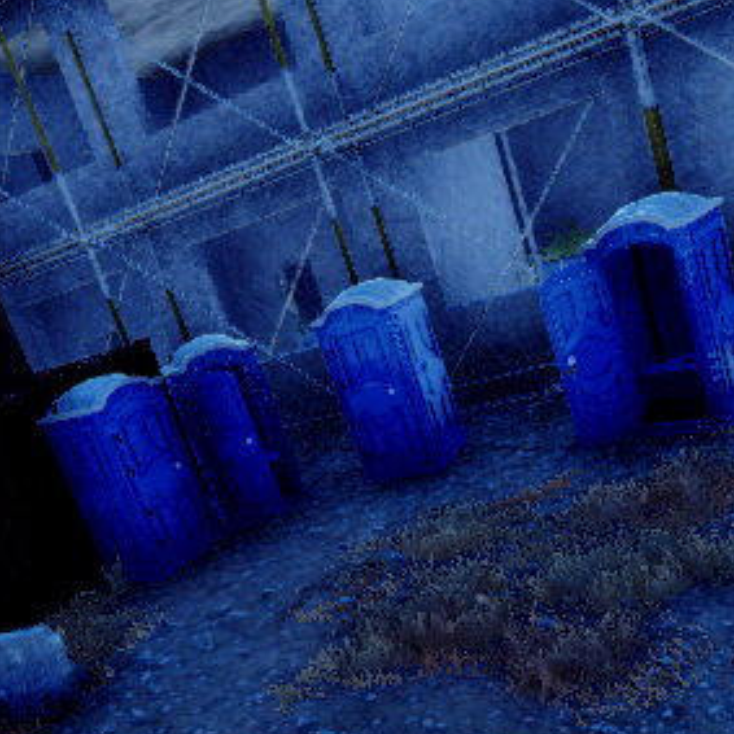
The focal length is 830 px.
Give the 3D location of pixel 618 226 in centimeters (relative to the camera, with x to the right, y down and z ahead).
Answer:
(256, -137, 868)

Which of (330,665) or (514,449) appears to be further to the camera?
(514,449)

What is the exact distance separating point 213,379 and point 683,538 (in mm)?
5834

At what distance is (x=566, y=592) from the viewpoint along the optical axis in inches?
251

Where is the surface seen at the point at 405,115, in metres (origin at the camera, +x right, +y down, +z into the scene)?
(0.47, -2.99, 10.52)

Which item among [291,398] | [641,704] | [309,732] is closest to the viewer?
[641,704]

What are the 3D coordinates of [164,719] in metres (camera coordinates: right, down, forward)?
(-1.64, 2.88, 6.45)

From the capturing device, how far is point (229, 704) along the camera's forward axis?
636 cm

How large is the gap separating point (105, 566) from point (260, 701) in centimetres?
516

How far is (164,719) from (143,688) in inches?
29.4

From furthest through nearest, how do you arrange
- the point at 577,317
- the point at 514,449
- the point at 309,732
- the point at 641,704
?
the point at 514,449 → the point at 577,317 → the point at 309,732 → the point at 641,704

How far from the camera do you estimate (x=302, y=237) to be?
22.2 m

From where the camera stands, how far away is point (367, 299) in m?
10.1

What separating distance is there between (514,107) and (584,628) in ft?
26.2

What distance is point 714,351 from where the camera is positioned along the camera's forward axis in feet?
28.0

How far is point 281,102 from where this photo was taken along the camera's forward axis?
508 inches

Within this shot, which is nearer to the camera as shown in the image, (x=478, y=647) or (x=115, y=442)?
(x=478, y=647)

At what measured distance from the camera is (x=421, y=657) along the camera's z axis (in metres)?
6.07

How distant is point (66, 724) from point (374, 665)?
9.56ft

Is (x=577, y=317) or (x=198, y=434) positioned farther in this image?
(x=198, y=434)

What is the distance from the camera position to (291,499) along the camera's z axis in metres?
11.0

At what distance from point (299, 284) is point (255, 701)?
2127 cm

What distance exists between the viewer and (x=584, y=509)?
7.56 meters
